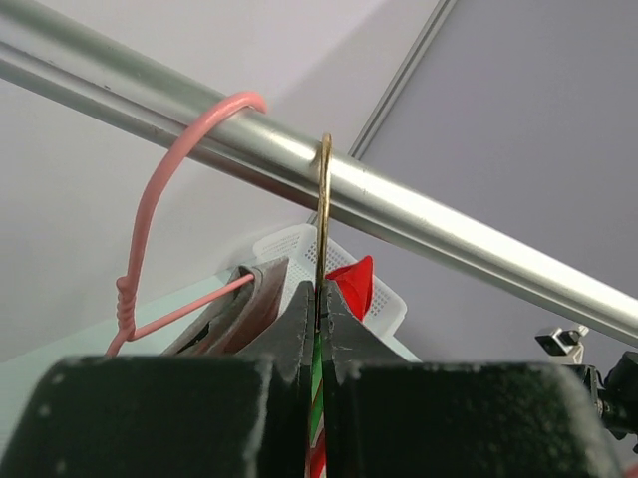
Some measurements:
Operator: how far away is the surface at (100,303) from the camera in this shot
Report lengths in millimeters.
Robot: 610 mm.
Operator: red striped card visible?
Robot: No.
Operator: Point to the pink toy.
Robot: No pink toy in view.
